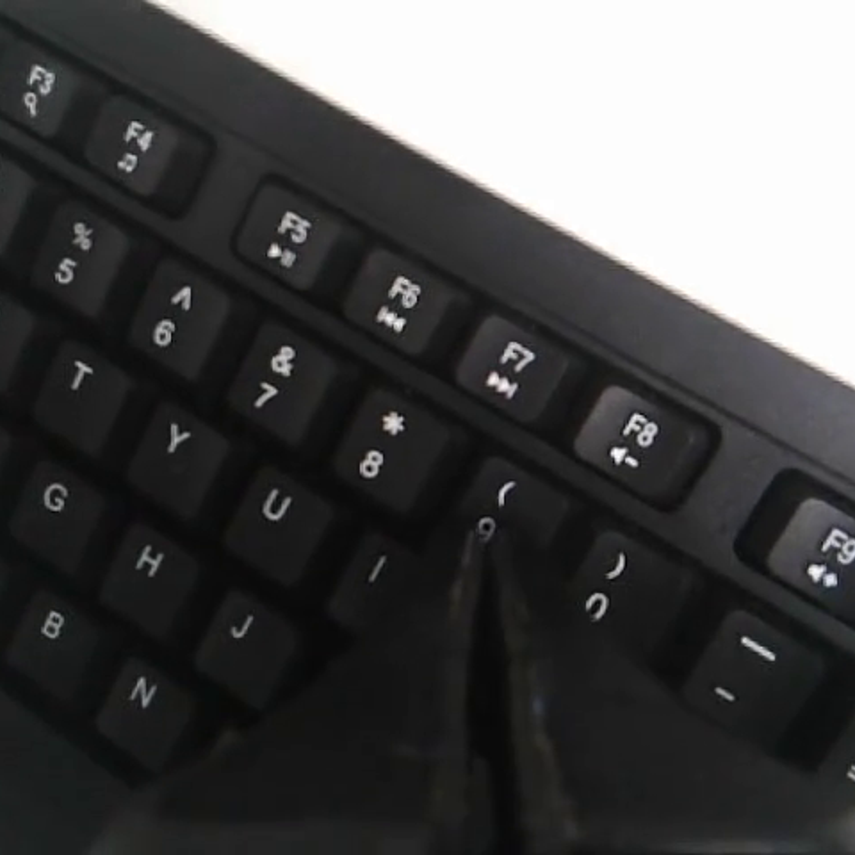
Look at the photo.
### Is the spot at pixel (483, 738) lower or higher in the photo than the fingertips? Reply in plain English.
In the photo, the spot at pixel (483, 738) appears lower than the fingertips.

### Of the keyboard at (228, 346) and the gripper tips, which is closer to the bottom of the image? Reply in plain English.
The gripper tips are closer to the bottom edge than the keyboard at (228, 346).

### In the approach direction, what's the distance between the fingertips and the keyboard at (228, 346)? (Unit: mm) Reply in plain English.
It's 27 mm.

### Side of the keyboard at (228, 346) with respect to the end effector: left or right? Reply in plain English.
I'd say left.

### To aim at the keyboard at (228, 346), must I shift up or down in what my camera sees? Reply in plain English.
Up, in the camera frame.

